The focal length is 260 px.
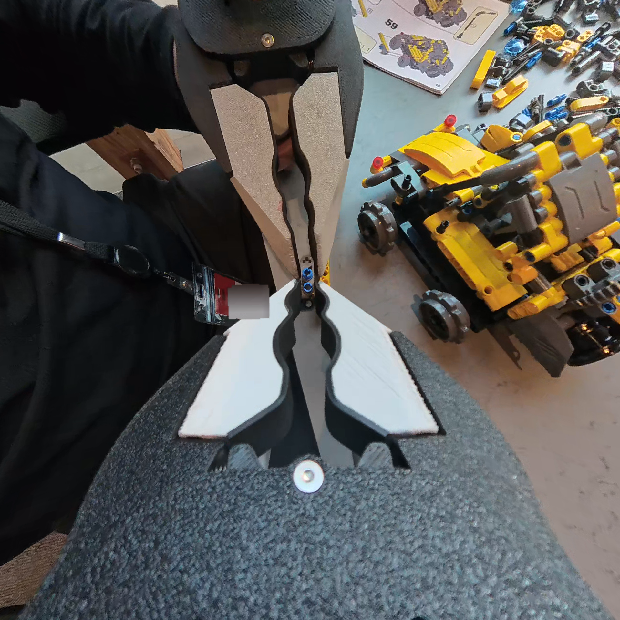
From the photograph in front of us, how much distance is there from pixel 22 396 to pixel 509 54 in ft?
1.55

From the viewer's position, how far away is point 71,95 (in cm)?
24.3

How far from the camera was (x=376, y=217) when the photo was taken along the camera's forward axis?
7.12 inches

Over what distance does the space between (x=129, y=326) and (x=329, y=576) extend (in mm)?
246

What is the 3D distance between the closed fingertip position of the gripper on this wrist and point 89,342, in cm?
17.9

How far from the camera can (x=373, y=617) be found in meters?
0.04

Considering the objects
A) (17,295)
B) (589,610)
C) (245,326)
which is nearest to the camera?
(589,610)

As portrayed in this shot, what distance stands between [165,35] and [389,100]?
0.623ft

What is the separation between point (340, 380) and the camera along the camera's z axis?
0.255 ft

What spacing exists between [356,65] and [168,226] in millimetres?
273

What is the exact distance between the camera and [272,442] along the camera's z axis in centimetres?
7.3

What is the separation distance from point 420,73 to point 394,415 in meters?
0.32

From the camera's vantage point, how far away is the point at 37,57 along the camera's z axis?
0.716 feet

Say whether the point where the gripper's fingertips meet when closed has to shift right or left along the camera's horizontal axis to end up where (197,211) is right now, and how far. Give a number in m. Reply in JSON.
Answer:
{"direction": "left", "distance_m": 0.140}

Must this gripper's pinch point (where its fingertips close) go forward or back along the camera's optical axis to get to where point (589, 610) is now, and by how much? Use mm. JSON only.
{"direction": "back", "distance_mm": 113}

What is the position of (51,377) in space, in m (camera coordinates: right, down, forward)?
(-0.175, 0.045, 0.176)

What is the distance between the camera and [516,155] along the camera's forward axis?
0.468 ft

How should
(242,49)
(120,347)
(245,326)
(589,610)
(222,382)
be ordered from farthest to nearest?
(120,347), (242,49), (245,326), (222,382), (589,610)

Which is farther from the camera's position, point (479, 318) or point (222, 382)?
point (479, 318)

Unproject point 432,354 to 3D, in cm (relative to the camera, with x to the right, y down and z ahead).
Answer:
(9.0, 3.3, 19.0)

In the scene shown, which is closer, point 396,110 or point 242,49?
point 242,49

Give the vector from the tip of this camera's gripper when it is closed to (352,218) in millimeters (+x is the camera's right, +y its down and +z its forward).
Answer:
(37, -64, 69)

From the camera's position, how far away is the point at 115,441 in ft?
0.72

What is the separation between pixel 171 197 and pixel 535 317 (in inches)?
15.28

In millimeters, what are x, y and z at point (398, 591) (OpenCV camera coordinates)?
(13, 42, 38)

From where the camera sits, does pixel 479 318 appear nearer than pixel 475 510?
No

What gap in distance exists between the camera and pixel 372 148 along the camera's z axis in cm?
23.5
